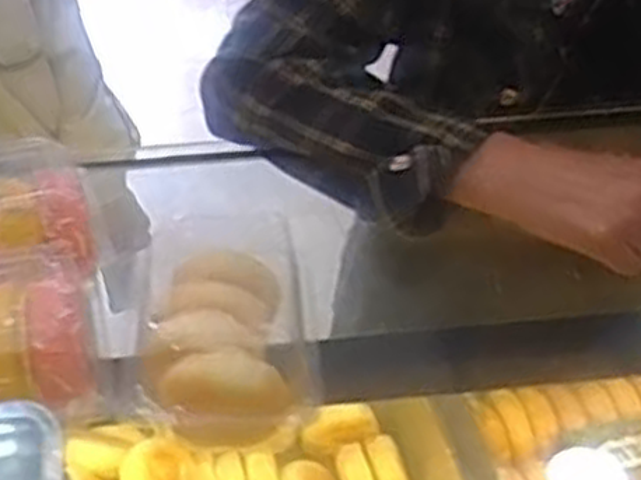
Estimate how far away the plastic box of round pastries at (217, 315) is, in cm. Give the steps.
Edge pixels: (227, 214), (227, 445)
True size ≈ 13.0 cm
Apparent size = 445 - 214 = 231 px
Focal length ≈ 970 px
Depth = focal length * true size / apparent size = 970 * 13.0 / 231 = 54.6 cm
